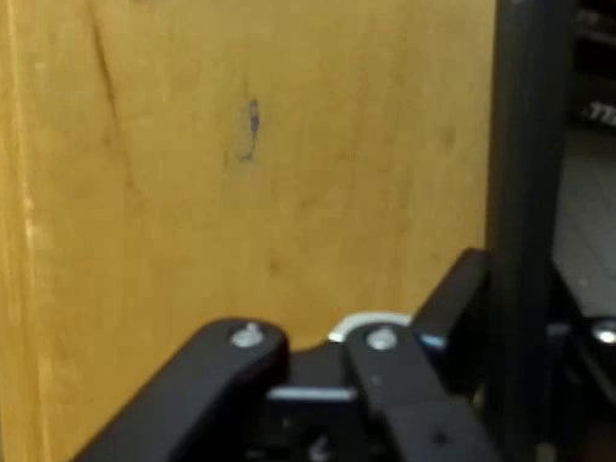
From where this photo was taken, how far away is the desk seen at (280,230)? [centimeters] Reply in plain English.
Answer: It's roughly 20.6 cm from the lens.
Which of these is closer to the viewer: point (487,355) or point (494,281)? Reply in plain English.
Answer: Point (487,355) sits closer.
how much behind the black tray seen at (539,105) is point (590,131)
[centimeters] Reply in plain English.
Answer: 4.6 cm farther.
Is point (225,275) at less than 15 cm from the camera?
Answer: No.
